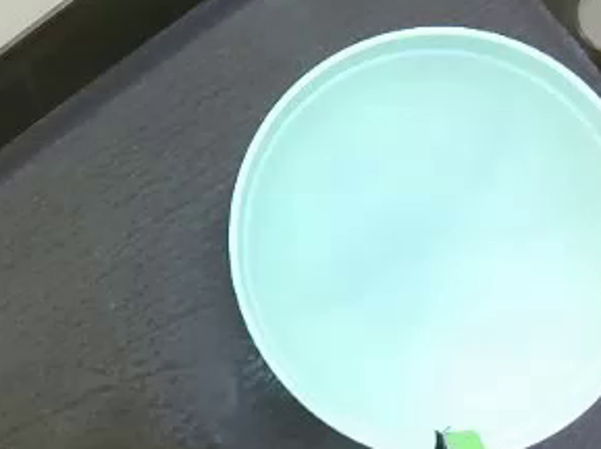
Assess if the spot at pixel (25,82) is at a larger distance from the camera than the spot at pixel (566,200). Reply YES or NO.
YES
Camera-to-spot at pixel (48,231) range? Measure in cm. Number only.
24.7
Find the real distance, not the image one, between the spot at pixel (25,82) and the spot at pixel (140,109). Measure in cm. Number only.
4.1
